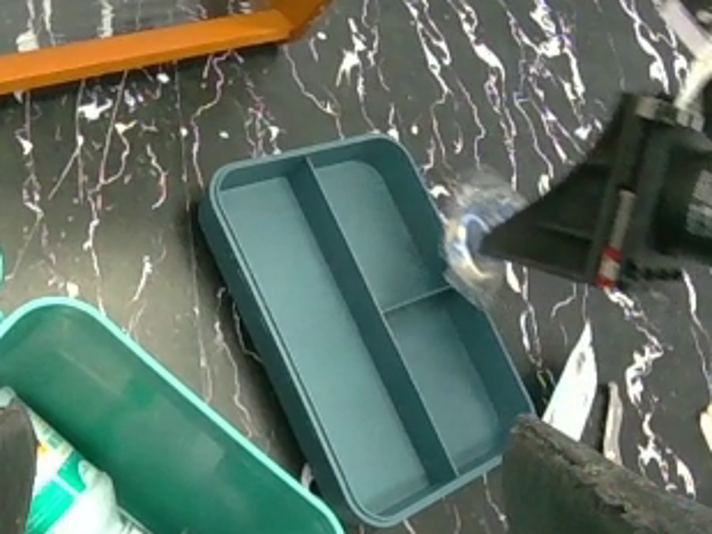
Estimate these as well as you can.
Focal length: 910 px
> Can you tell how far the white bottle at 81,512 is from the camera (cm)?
36.1 cm.
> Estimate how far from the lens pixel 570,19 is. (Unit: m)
0.805 m.
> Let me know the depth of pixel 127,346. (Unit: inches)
12.5 in.
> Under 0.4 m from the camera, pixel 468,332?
No.
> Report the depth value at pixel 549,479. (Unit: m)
0.125 m.
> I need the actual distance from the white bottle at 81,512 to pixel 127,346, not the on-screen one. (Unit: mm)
90 mm.
